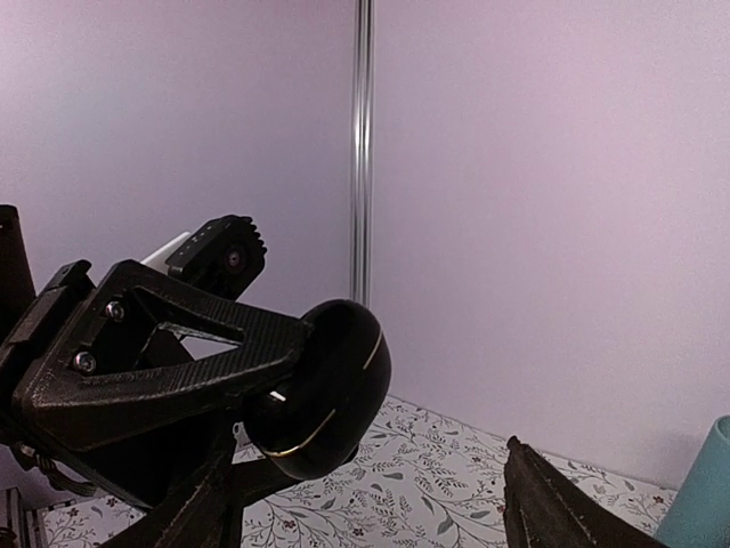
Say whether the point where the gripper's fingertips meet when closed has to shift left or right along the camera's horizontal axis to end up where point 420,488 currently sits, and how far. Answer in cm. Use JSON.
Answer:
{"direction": "right", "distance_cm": 7.8}

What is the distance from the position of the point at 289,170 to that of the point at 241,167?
0.100 metres

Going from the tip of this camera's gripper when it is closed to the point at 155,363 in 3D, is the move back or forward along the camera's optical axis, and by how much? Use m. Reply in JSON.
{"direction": "forward", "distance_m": 0.038}

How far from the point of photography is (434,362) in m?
0.740

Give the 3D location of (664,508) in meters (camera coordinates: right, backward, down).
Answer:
(0.435, -0.378, 0.345)

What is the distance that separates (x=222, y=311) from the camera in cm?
10.3

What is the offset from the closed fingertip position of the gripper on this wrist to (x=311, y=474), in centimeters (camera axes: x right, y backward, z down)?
(-1.7, -0.7, 0.5)

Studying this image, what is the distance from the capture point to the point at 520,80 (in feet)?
1.825

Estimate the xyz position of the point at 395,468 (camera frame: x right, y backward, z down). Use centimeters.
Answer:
(4.5, -56.5, 31.2)

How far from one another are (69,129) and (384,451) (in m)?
0.699

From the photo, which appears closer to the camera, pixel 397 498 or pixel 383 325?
pixel 397 498

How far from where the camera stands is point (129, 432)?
81 mm

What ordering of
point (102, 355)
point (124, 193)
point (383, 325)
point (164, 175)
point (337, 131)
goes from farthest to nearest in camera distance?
point (383, 325), point (337, 131), point (164, 175), point (124, 193), point (102, 355)

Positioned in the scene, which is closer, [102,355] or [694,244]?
[102,355]

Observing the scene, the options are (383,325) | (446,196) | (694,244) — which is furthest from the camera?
(383,325)

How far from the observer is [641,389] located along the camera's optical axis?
1.524ft

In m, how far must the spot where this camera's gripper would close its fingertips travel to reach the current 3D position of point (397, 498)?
0.482

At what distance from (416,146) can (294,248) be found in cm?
30.4

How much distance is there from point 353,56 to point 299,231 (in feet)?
1.323

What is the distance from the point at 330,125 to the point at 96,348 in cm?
72.3

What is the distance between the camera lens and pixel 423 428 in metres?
0.685

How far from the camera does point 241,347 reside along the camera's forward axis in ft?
0.303

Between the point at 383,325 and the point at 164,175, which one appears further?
the point at 383,325

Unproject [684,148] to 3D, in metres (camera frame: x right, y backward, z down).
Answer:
(0.440, -0.394, -0.170)

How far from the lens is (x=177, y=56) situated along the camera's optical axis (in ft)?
1.630

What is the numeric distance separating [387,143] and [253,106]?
0.285 metres

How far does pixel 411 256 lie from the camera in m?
0.757
